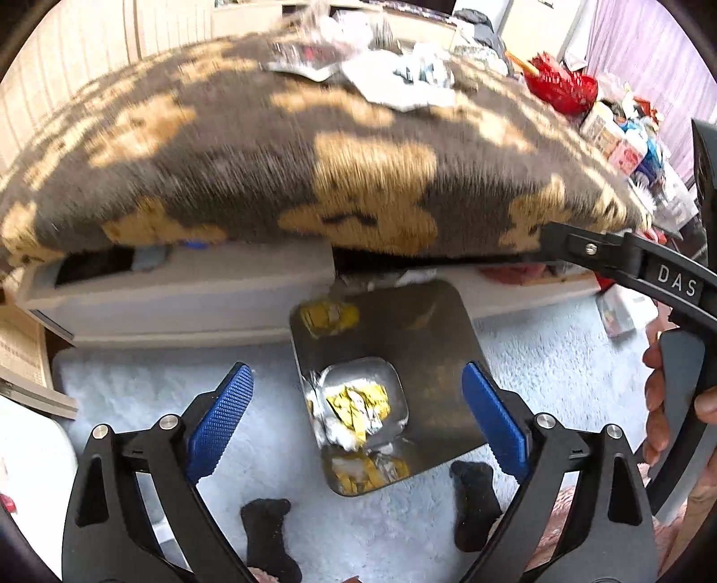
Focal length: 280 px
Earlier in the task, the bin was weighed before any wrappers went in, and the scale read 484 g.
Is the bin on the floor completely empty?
No, there is some crumpled material inside it.
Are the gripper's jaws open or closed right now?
They are open.
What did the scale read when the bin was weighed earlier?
484 g
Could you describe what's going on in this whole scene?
An open gripper with blue pads is held over a pale floor, where a dark bin holds some yellow and white scraps. Behind it is a surface draped in a fuzzy brown and tan patterned blanket with wrappers on top, and assorted household items are piled to the right. A person's dark-socked feet and part of a hand are also visible.
Please report the distance between the lens and the surface at (507, 122).
Depth: 235 millimeters.
What's the camera depth reading for the surface at (138, 175)?
Depth: 121 millimeters.
I need the depth offset of the crumpled yellow wrapper at (358, 411) relative to the blanket-covered table at (268, 179), please.
The gap is 245 millimeters.
